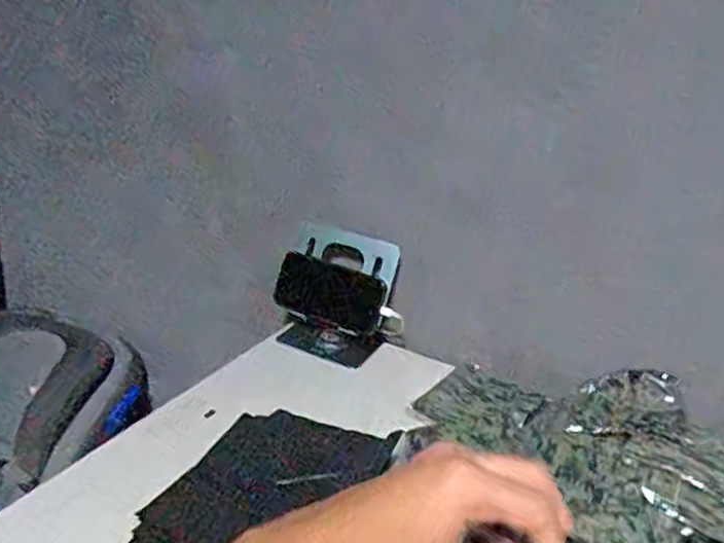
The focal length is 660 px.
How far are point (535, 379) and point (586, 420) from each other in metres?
0.142

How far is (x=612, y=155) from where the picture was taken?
0.806 meters

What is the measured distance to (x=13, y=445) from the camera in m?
1.229

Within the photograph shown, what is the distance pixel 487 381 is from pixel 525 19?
1.463ft

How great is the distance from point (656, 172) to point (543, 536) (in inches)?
23.19

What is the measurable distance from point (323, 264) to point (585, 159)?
1.191 ft

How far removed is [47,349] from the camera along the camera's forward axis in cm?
123.8

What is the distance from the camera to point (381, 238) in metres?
0.877

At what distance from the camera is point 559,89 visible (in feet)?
2.622

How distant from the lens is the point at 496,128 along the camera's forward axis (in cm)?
82.8

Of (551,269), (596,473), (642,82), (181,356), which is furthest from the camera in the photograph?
(181,356)

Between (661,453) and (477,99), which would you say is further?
(477,99)

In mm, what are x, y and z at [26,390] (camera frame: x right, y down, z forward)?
(-625, 221, 1241)

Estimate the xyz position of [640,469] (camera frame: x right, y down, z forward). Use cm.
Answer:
(27.9, 19.8, 66.0)

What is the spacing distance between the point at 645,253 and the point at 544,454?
0.293 m

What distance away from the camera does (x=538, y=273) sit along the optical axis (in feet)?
2.816

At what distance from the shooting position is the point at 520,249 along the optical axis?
33.88 inches

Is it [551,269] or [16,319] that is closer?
[551,269]

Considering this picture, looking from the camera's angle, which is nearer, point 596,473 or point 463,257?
point 596,473

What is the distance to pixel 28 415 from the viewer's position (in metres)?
1.244

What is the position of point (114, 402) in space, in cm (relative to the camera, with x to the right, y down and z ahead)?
(-43.7, 23.2, 117.6)

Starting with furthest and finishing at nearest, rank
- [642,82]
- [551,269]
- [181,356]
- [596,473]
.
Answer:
[181,356] → [551,269] → [642,82] → [596,473]

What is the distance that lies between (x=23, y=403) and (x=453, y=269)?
0.883 metres
